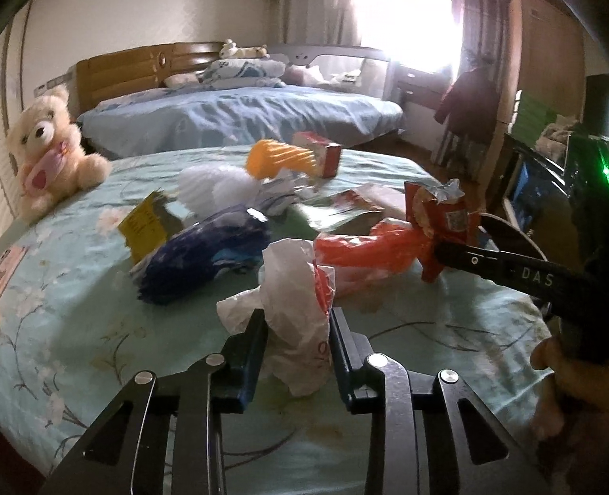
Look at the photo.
For this image, determine the depth of the point at (293,307). In millimeters, please. Reply in plain English.
From where the picture was taken, the point at (293,307) is about 95 mm away.
Tell me the distance from the viewpoint to the point at (346,154). In millimeters, please. Reply in plain English.
The range from the camera to the point at (346,154) is 434 mm.
What's the distance to the point at (385,450) from the camera position in millimeters? Reply in plain English.
From the look of it, the point at (385,450) is 40 mm from the camera.
is the point at (326,173) further away than 500 mm from cam
No.
How far from the camera would you say the point at (229,233) is in millimeters? Reply in plain English.
The point at (229,233) has a depth from the camera of 158 mm.
When you look at this picture and think about how far things are from the camera, which would you say is nearer, the point at (164,296) or the point at (316,112)? Reply in plain English.
When the point at (164,296) and the point at (316,112) are compared by distance to the camera, the closer is the point at (164,296).
